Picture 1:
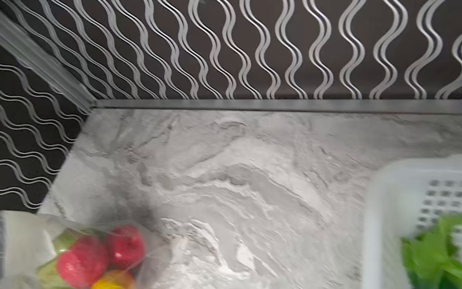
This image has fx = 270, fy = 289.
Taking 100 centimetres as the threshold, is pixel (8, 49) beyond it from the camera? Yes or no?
No

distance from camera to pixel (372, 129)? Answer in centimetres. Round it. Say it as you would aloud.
Thirty-eight centimetres

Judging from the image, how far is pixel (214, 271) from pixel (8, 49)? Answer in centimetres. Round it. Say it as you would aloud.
Fifty-nine centimetres

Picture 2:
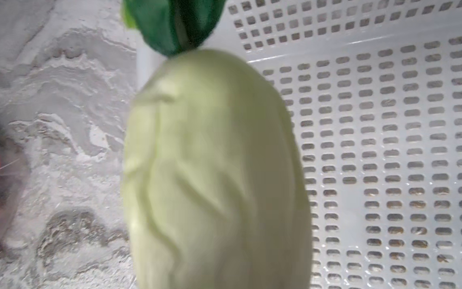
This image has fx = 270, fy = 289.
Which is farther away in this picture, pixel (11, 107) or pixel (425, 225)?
Pixel (11, 107)

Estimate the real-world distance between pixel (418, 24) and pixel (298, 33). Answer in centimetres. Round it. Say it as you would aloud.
Nine centimetres

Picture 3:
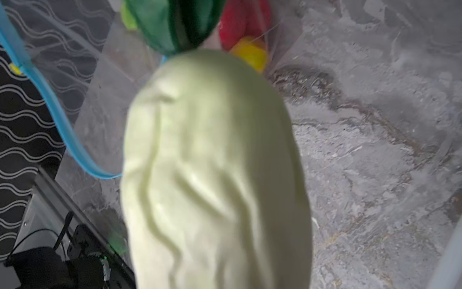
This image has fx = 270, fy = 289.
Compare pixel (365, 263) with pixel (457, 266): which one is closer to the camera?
Pixel (457, 266)

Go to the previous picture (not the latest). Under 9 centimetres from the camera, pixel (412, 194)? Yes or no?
No

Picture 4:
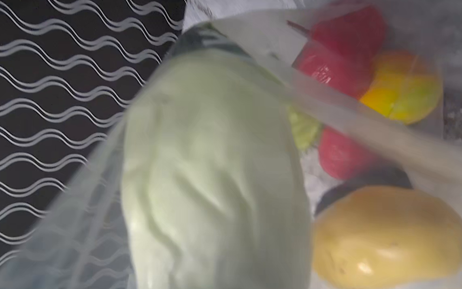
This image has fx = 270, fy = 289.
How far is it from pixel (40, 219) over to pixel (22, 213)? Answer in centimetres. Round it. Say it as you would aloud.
Three centimetres

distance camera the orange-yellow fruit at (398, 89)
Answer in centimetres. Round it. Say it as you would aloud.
Twenty-one centimetres

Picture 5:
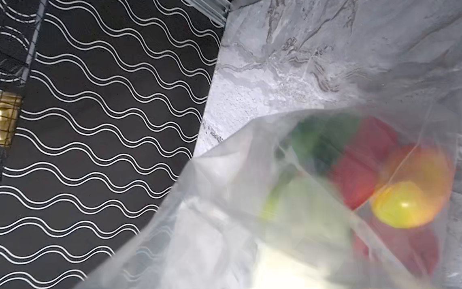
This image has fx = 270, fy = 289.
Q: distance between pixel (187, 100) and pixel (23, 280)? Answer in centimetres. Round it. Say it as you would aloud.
Forty-one centimetres

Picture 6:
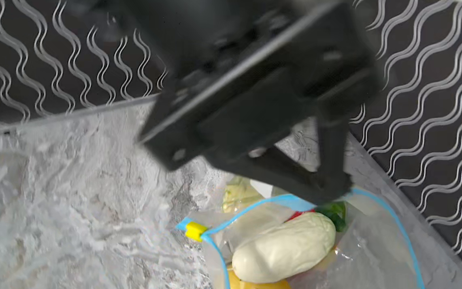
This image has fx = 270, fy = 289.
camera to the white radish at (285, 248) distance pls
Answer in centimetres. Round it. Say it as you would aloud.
Twenty-six centimetres

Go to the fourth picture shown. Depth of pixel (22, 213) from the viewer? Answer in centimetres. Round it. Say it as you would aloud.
Forty-five centimetres

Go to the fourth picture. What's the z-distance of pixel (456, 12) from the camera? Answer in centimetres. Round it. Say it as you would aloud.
Twenty-three centimetres

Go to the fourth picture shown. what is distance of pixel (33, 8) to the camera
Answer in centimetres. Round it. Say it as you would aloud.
Forty-one centimetres

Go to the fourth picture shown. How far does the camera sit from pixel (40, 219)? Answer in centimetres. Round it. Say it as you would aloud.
Forty-seven centimetres

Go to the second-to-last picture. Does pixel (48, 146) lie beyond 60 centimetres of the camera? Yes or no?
No

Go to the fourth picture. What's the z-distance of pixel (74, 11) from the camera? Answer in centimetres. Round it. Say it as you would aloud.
Forty-five centimetres

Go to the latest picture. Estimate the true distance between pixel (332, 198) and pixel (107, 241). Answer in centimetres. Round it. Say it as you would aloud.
Thirty-five centimetres

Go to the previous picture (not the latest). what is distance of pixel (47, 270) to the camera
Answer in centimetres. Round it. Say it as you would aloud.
Forty-three centimetres

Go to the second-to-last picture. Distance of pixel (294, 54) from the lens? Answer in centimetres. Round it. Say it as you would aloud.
Thirty-nine centimetres

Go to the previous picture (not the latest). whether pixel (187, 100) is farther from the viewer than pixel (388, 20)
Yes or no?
Yes

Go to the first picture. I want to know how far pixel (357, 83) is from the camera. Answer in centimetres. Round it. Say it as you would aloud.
Forty-two centimetres

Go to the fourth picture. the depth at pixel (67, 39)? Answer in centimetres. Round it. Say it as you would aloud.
Forty-five centimetres

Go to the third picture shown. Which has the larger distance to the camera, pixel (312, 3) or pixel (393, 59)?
Pixel (312, 3)

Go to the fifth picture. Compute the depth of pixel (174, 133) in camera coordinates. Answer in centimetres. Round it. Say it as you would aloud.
Fifty-seven centimetres

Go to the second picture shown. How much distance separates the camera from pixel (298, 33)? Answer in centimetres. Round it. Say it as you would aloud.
Twenty-three centimetres

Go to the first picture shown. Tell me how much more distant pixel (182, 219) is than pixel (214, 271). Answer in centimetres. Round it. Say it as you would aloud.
Six centimetres

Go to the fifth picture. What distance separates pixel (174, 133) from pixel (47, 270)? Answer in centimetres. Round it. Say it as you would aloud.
Thirty-one centimetres

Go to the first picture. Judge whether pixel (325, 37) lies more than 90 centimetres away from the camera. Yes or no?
No

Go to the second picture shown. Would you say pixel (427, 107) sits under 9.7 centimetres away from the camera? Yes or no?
No

